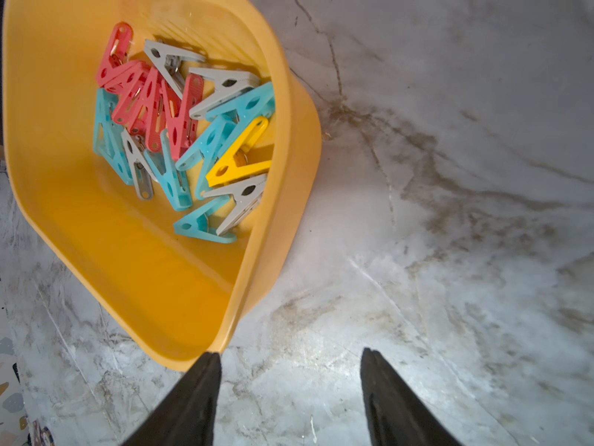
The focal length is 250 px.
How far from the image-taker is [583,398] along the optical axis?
10.9cm

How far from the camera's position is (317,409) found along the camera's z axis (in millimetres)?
170

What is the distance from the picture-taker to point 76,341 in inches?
13.03

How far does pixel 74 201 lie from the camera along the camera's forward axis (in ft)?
0.69

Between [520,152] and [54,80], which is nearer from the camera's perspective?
[520,152]

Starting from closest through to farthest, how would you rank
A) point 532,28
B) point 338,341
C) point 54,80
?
point 532,28 < point 338,341 < point 54,80

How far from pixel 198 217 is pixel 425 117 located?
0.499ft

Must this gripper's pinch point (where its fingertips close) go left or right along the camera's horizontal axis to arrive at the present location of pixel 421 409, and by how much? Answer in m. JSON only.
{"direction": "right", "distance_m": 0.034}

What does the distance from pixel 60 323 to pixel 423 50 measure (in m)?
0.50

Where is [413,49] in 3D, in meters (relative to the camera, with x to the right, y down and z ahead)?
(0.056, -0.077, 0.120)

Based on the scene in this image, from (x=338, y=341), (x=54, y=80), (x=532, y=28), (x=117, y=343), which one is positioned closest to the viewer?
(x=532, y=28)

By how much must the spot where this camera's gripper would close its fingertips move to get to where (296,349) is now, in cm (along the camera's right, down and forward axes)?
(0.1, 3.0, 7.6)

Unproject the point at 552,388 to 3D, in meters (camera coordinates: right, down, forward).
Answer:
(0.113, 0.068, 0.113)

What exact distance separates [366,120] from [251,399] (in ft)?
0.67

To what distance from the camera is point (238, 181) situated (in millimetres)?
163

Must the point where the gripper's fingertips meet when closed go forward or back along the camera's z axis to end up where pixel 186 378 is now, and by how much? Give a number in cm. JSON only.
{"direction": "back", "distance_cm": 1.7}

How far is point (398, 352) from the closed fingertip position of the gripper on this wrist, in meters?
0.08

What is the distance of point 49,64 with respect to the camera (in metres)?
0.18

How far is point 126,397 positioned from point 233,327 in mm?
287

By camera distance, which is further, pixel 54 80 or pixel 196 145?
pixel 54 80

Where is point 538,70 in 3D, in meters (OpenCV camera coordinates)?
(0.097, -0.057, 0.102)

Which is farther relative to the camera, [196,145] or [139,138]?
[139,138]

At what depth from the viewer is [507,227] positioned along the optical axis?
0.11m

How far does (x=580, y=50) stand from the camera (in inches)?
3.80

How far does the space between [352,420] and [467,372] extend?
7.5cm

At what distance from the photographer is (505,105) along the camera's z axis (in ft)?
0.35

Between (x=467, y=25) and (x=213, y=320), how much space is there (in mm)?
192
